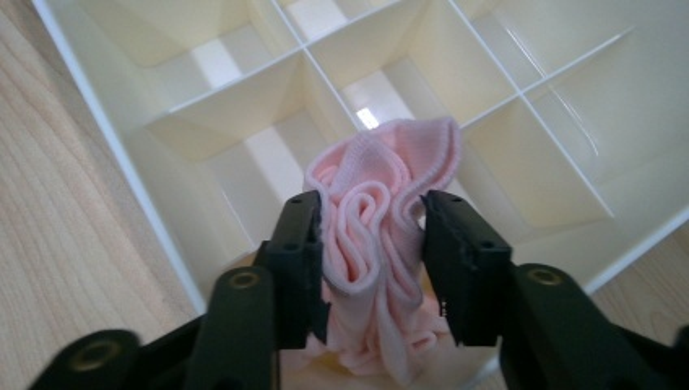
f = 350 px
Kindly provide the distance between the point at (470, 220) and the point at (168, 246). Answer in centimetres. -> about 7.2 cm
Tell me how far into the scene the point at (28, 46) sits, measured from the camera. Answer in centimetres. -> about 17.7 cm
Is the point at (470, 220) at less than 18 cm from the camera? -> yes
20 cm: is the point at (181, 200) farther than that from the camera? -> no
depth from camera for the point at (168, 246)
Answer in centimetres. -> about 8.5 cm
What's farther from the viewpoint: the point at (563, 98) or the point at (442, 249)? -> the point at (563, 98)
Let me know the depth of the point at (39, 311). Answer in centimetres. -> about 15.1 cm
